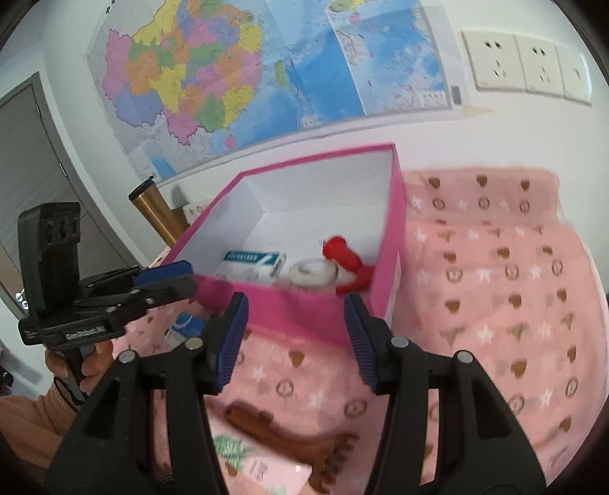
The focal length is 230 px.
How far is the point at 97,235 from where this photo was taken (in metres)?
1.073

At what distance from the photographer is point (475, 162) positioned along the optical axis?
26.3 cm

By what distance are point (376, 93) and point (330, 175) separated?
15.0 cm

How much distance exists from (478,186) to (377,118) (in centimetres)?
18.3

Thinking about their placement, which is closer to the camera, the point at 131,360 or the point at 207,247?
the point at 131,360

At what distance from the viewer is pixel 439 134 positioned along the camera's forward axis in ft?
0.882

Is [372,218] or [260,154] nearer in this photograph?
[372,218]

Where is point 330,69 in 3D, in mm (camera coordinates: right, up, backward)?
(50, 244, -271)

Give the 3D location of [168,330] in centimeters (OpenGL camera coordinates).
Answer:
(-22.1, -15.8, -34.1)

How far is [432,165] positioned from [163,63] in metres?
0.574

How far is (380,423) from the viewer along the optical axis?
0.481 feet

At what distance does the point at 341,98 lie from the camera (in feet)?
0.977

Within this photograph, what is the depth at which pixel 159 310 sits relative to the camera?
392 mm

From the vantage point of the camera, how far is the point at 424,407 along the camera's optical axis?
0.146ft

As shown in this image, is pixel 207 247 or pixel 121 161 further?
pixel 121 161

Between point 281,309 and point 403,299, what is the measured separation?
0.136m

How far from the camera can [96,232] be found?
1068mm

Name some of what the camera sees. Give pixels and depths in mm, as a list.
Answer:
- gold tumbler (156,213): 525 mm
- small blue-and-white carton (186,327): 295 mm
